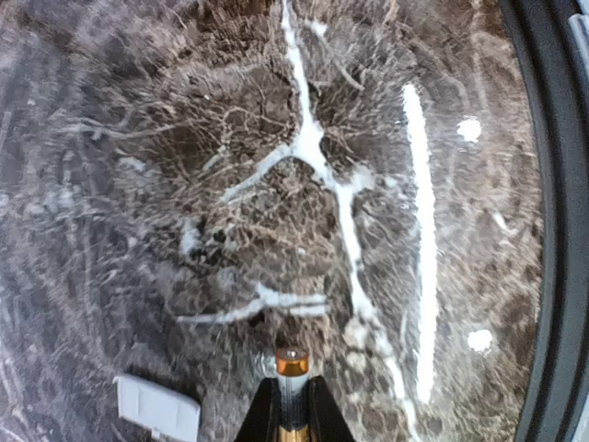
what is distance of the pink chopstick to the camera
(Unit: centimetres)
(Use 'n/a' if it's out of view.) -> n/a
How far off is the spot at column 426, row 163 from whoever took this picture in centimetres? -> 12.5 cm
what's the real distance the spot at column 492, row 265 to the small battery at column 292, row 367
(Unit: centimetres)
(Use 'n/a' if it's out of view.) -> 10.2 cm
